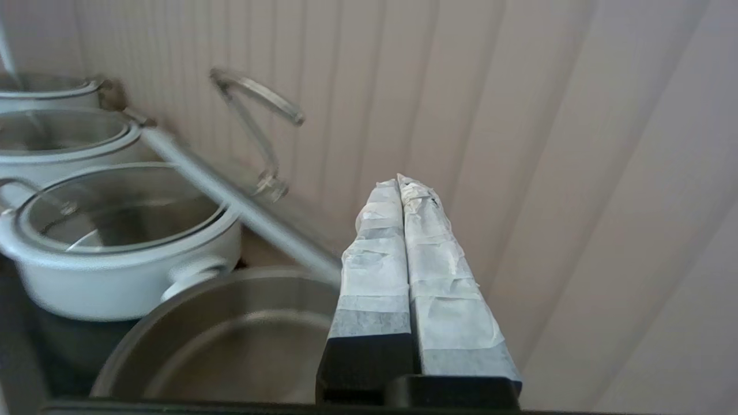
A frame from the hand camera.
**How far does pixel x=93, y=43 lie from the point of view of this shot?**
approx. 50.9 in

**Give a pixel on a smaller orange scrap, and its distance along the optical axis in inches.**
The camera can't see the smaller orange scrap from here.

